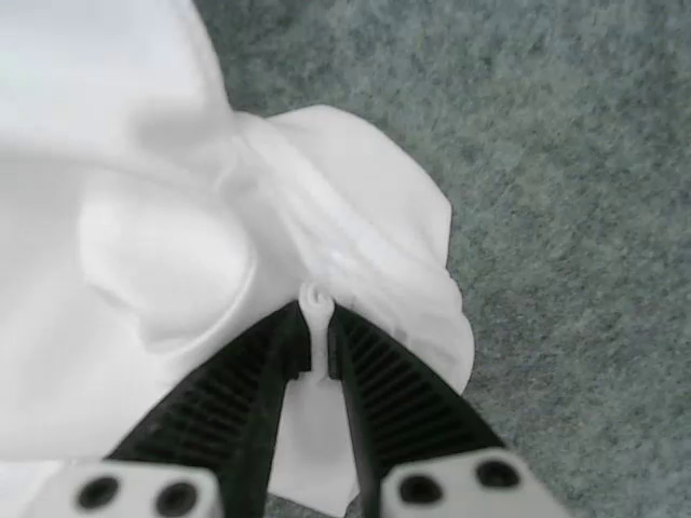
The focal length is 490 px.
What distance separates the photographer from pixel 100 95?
3.85 inches

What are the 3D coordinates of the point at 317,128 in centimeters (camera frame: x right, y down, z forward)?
(-0.5, -2.7, 10.7)

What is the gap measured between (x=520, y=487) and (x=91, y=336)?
0.099m

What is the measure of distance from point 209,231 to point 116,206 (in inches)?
0.82

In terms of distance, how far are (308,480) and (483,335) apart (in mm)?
64

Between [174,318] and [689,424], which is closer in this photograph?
[174,318]

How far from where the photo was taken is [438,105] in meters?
0.110

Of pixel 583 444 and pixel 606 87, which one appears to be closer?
pixel 606 87

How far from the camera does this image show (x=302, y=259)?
117mm

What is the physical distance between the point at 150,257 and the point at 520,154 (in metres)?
0.089

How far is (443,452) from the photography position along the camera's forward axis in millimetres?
82

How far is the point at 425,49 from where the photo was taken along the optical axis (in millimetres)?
105

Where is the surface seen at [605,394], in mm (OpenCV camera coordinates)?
(78, 42, 146)

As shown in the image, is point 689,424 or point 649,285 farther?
point 689,424

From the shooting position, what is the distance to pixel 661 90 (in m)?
0.115

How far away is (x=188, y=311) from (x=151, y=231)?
2.0cm

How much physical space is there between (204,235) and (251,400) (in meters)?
0.039

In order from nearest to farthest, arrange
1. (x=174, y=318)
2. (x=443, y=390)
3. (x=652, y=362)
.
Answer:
(x=443, y=390) → (x=174, y=318) → (x=652, y=362)

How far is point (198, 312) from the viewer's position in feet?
0.378

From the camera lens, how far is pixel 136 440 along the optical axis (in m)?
0.083

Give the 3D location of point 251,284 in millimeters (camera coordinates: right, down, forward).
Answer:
(-21, 7, 114)

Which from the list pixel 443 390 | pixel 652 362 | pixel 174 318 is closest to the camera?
pixel 443 390

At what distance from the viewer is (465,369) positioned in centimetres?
13.2
